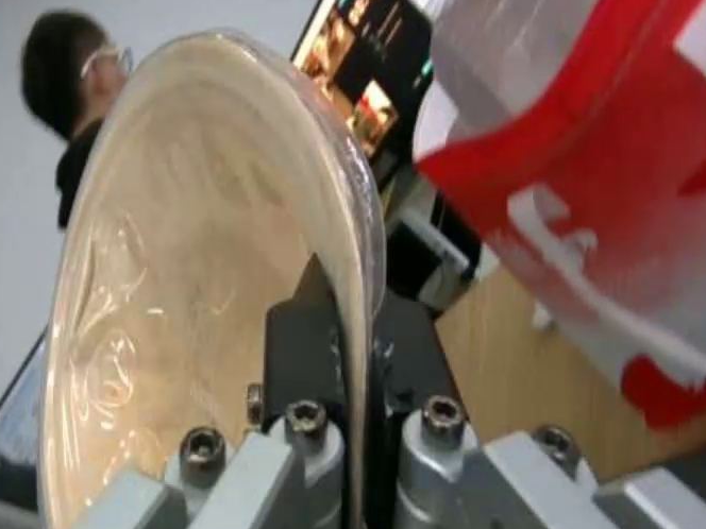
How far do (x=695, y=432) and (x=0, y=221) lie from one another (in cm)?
277.1

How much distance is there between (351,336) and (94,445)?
128 millimetres

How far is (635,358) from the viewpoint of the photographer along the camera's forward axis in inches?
16.10

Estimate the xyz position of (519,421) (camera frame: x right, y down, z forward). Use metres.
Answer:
(0.190, 0.136, 0.616)

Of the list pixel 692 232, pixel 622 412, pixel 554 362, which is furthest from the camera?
pixel 554 362

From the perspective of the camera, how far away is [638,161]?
28.2cm

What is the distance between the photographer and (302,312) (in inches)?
4.68

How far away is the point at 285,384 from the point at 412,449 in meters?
0.026

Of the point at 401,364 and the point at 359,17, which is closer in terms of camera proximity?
the point at 401,364

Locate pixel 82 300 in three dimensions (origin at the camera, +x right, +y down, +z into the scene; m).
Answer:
(-0.108, 0.011, 0.196)

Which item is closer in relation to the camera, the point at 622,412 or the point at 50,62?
the point at 622,412

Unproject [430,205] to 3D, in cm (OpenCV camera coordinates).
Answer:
(23.4, -13.5, 165.2)

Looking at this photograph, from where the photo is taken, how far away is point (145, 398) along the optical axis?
18.9cm

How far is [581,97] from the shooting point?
26.1 cm

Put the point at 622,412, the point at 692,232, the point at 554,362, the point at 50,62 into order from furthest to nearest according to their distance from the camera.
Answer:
the point at 50,62 > the point at 554,362 > the point at 622,412 > the point at 692,232

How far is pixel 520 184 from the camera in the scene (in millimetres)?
315

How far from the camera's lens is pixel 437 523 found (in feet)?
0.307

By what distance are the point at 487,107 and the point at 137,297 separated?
0.417m

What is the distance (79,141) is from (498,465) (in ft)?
3.762

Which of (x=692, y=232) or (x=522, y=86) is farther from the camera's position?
(x=522, y=86)

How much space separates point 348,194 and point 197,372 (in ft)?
0.305

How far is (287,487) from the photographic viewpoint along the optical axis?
80 millimetres

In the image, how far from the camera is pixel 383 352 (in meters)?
0.114
